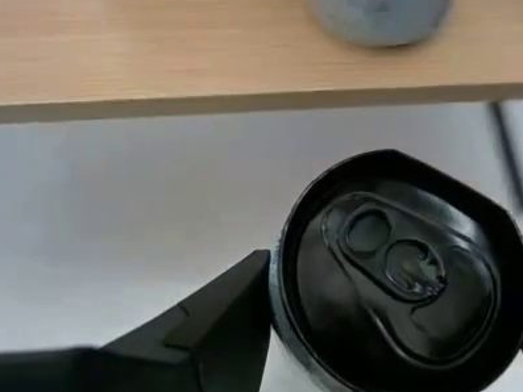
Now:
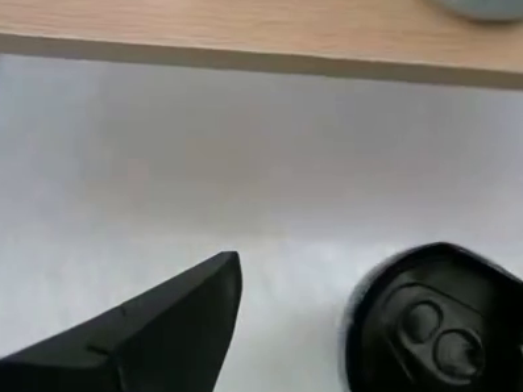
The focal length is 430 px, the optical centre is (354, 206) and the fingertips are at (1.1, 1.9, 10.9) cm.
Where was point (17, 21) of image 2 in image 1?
out of view
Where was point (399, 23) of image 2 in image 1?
[313, 57]
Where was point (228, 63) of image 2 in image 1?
[165, 109]
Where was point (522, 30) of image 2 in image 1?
[419, 51]
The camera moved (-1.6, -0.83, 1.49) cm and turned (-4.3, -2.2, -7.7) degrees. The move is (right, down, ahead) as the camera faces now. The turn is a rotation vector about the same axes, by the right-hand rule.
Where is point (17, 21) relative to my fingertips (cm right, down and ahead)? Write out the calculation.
Match in image 1: out of view, so can't triangulate
Estimated depth ≈ 13.2 cm
Right of the camera ≈ -10.5 cm
Down from the camera ≈ -5.8 cm
Offset = (right, down, depth) - fingertips = (-10.5, -5.8, 13.2) - (1.1, 1.9, 10.9) = (-11.6, -7.7, 2.3) cm
If I closed now, would that point be between the fingertips? no
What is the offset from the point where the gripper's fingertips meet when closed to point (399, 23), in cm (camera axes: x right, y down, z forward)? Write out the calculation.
Match in image 1: (313, 57)
Lens distortion: small
With the camera's turn undone = (313, 57) rotated by (4.3, 2.2, 7.7) degrees = (352, 17)
Shift in x = 352 - 399 = -47 px
Pixels from centre = 352 - 354 = -2 px
Depth = (focal length × move right - pixels from centre × move ahead) / shift = (430 × (-1.6) - (-2) × 1.49) / (-47) = (-688 - (-2.98)) / (-47) = -685.02 / (-47) = 14.6 cm
Right of the camera = (x - centre x) × depth / focal length = (399 - 354) × 14.6 / 430 = 1.5 cm
Down from the camera = (y - centre y) × depth / focal length = (23 - 206) × 14.6 / 430 = -6.2 cm
Offset = (right, down, depth) - fingertips = (1.5, -6.2, 14.6) - (1.1, 1.9, 10.9) = (0.4, -8.1, 3.7) cm
If I closed now, would that point be between the fingertips? no
